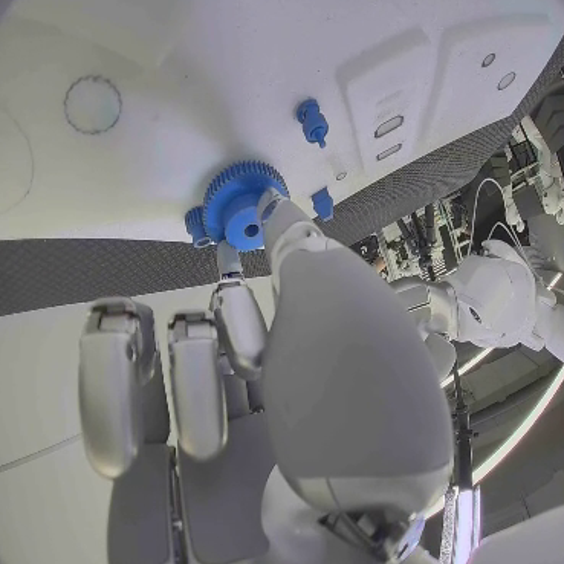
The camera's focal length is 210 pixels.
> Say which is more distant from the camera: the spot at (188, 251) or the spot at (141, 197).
spot at (188, 251)
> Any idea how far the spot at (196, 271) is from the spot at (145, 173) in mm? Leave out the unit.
209
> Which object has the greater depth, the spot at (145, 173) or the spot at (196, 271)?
spot at (196, 271)
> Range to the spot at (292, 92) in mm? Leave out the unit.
88
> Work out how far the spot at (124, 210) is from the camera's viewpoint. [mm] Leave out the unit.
107
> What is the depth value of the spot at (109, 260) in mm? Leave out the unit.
157
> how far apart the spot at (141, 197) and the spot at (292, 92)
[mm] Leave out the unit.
100
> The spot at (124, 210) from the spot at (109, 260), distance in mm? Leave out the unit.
83
